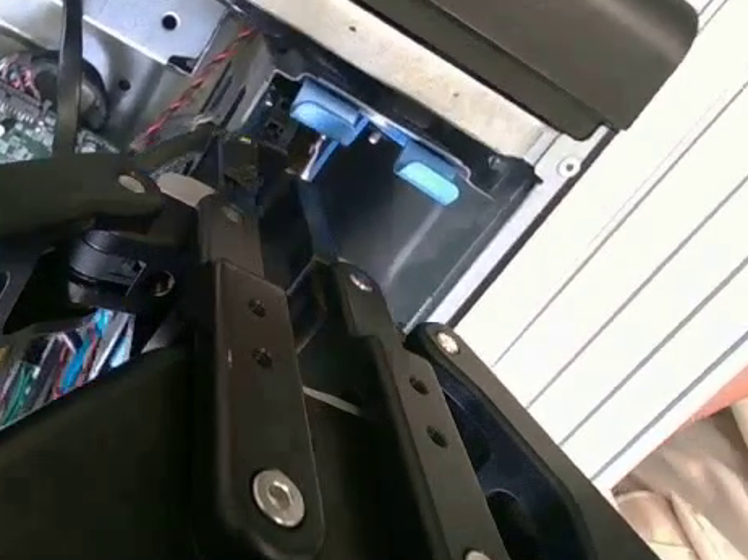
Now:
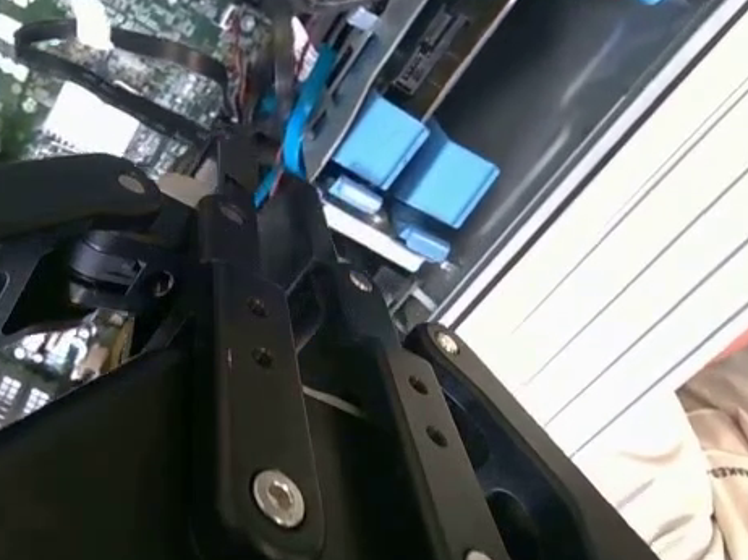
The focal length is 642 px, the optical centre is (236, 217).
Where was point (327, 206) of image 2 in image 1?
hidden
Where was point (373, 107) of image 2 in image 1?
hidden
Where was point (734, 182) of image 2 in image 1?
[631, 292]
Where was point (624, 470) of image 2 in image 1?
out of view
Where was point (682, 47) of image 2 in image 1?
[479, 256]
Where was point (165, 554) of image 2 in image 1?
on the gripper
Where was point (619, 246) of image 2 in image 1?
[519, 359]
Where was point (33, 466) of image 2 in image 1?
on the gripper
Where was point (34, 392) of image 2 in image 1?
out of view
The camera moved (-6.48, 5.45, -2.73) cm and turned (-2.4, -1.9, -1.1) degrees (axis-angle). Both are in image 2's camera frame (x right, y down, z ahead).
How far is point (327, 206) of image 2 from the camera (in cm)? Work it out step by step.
In image 1: hidden, so can't triangulate
Depth ≈ 22.5 cm
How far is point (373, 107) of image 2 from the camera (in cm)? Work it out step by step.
In image 1: hidden, so can't triangulate
Depth ≈ 21.0 cm
